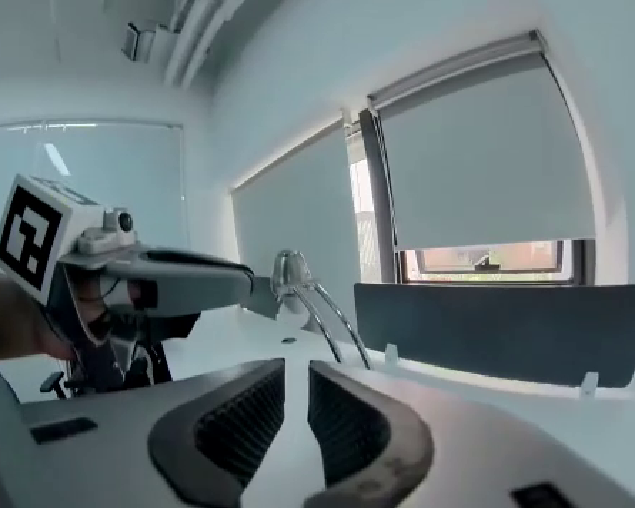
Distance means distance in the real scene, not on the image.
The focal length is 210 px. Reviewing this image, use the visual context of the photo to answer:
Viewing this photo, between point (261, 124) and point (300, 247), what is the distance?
77.1cm

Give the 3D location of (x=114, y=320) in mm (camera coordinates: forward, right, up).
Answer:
(116, -147, -48)

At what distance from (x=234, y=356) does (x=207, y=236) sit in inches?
47.38

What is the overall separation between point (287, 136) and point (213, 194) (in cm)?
97.1

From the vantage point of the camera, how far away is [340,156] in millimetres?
950

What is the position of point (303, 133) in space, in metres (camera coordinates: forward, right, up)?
(1.064, -0.070, 0.641)

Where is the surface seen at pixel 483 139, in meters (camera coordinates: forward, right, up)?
(0.593, 0.566, 0.388)

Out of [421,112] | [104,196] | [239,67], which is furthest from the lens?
[239,67]

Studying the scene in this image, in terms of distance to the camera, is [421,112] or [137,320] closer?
[137,320]

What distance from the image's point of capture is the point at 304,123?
3.228 ft

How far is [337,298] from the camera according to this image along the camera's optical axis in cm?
103.4

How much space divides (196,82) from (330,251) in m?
2.06

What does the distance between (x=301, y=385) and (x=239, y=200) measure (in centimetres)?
150.2

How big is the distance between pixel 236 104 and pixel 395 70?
1196 mm

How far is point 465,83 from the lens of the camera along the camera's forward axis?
582mm

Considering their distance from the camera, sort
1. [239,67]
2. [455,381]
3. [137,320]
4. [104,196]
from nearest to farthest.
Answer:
[137,320], [455,381], [104,196], [239,67]

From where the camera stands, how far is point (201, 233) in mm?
1637

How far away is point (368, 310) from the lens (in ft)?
2.31

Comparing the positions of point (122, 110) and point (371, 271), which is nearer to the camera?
point (371, 271)

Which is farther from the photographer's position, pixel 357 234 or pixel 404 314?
pixel 357 234

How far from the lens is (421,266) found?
1141 mm

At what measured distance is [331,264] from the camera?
1.04 m

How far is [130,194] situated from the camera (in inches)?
50.29
